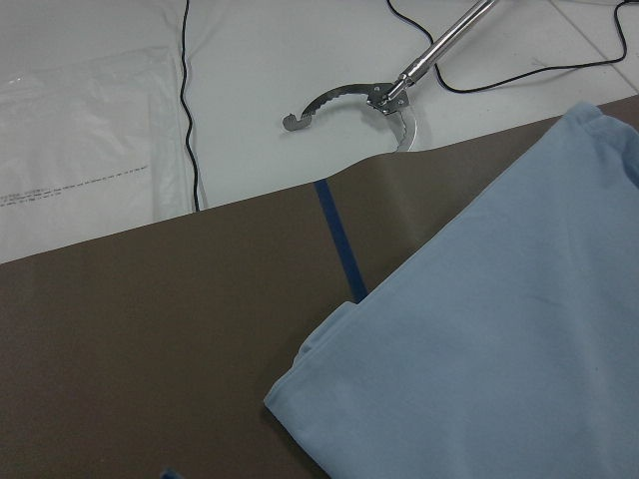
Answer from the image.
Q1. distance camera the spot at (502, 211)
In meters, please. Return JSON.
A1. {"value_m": 0.348}

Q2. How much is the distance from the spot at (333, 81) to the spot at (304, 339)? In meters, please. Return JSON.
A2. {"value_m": 0.398}

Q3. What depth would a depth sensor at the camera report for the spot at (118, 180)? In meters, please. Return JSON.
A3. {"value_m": 0.532}

